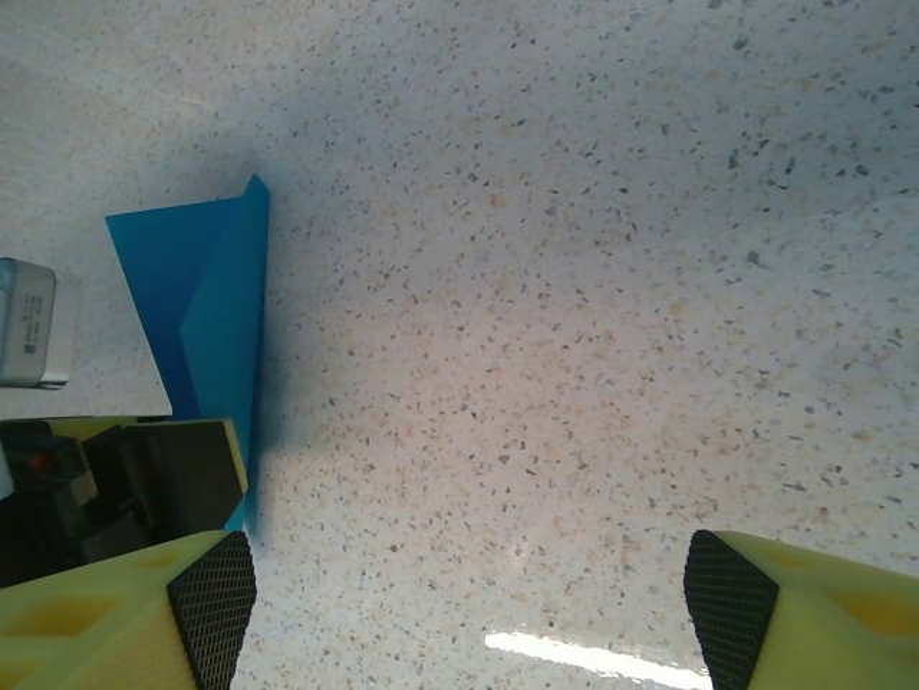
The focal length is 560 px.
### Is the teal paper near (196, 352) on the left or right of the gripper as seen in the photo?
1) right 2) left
2) left

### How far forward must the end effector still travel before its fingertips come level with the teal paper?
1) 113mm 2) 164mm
2) 164mm

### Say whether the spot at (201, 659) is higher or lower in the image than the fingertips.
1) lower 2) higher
1) lower

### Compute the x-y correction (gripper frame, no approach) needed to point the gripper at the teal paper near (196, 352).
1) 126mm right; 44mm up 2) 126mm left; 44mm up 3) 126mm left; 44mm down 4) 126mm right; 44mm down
3) 126mm left; 44mm down

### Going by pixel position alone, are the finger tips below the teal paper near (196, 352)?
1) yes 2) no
1) yes

